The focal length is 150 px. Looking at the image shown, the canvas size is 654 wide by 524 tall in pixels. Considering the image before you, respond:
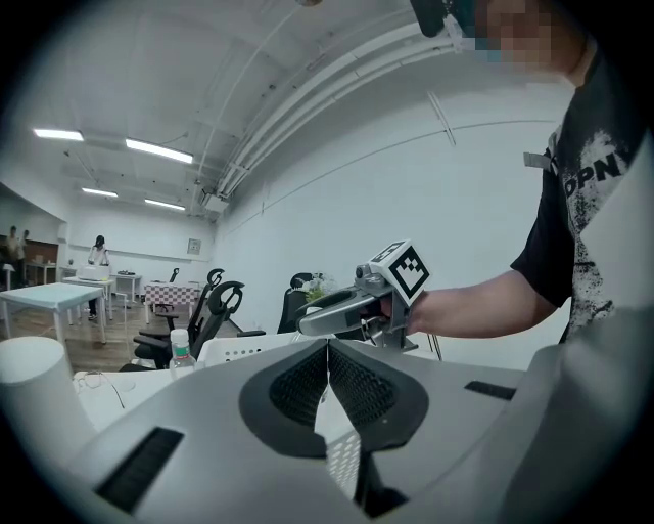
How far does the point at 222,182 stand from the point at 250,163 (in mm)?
1116

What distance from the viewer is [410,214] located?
0.918 metres

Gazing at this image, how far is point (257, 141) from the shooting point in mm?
1562

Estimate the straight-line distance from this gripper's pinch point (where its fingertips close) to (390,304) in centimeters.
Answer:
11.9

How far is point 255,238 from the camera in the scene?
7.940 feet

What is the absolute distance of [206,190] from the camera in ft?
9.818

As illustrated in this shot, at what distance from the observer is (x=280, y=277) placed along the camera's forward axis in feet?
6.051

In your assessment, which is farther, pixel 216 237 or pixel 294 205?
pixel 216 237

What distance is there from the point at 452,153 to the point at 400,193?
469 mm

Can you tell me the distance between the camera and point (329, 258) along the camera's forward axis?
1.353 m

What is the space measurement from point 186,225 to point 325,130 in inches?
231.63

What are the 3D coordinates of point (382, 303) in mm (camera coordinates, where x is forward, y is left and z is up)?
(201, -78, -53)

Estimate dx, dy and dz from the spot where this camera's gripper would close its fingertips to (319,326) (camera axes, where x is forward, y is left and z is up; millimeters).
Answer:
(83, 16, -28)

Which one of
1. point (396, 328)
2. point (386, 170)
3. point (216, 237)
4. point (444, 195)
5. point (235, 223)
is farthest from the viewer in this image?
point (216, 237)

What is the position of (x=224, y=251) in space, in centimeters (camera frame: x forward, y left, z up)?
(388.4, 283.4, 38.2)

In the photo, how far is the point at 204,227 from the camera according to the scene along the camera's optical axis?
16.299 ft

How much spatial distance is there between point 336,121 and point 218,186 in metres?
2.975

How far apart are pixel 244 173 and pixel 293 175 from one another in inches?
43.37

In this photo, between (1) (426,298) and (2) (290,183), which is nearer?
(1) (426,298)

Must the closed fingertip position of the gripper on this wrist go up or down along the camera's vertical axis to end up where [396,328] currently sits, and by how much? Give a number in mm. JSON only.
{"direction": "down", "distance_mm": 34}

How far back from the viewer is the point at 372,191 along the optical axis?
1108 millimetres

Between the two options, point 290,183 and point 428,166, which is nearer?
point 428,166

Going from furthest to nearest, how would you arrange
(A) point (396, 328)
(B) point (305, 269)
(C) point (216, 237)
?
(C) point (216, 237) → (B) point (305, 269) → (A) point (396, 328)

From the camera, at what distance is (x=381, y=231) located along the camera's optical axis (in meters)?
1.050

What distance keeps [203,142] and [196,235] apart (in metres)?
3.838

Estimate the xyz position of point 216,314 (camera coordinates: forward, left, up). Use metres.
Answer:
(0.529, 0.437, -0.200)

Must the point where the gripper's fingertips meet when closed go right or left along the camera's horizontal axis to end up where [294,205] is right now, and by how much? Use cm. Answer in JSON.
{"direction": "left", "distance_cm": 37.3}
